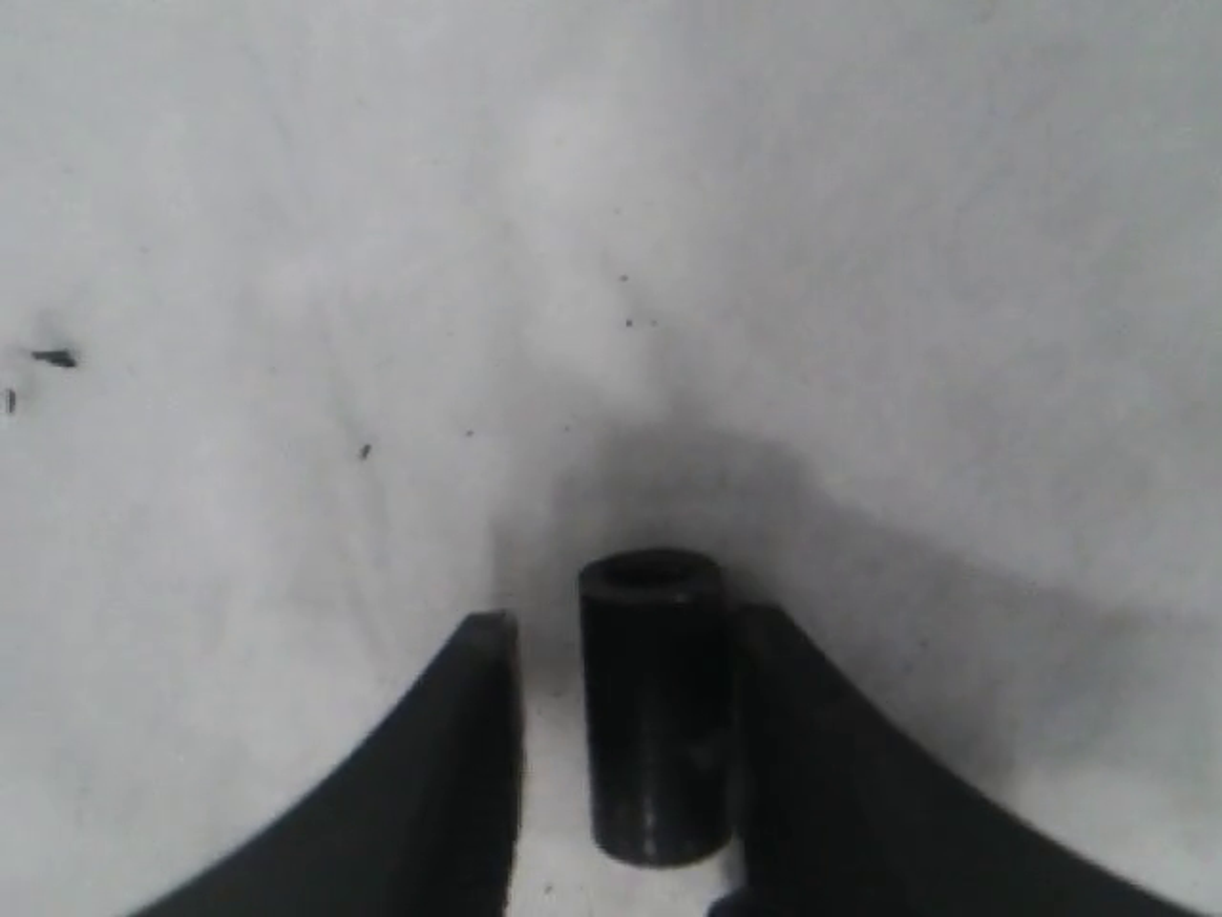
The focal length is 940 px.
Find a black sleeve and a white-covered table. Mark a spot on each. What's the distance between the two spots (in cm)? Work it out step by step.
Black sleeve: at (655, 736), depth ~ 10.6 cm
White-covered table: at (862, 230), depth ~ 11.4 cm
Offset across the image ~ 6.3 cm
Depth offset = 11.4 - 10.6 = 0.8 cm
Total distance = sqrt(offset across the image**2 + depth offset**2) = sqrt(6.3**2 + 0.8**2) = 6.4 cm
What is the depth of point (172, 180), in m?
0.13
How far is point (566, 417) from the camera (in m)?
0.12
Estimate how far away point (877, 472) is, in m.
0.12
